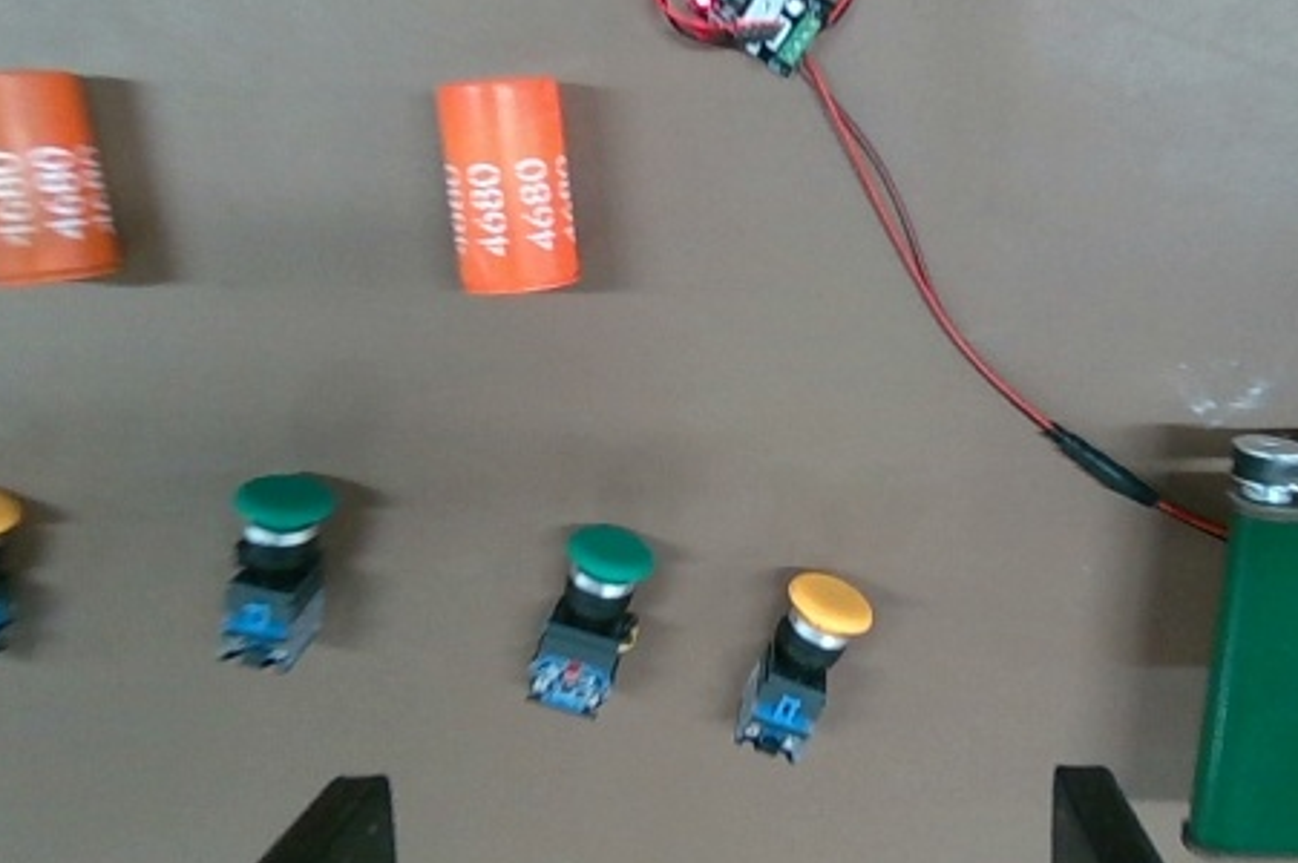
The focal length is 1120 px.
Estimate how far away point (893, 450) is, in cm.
49.6
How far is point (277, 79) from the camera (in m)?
0.452
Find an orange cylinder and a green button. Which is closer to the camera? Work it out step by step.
Orange cylinder: pixel (21, 139), depth ≈ 41.8 cm
Green button: pixel (602, 550), depth ≈ 48.0 cm
Compare the depths: 41.8 < 48.0
Answer: orange cylinder
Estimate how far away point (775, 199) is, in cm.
46.8
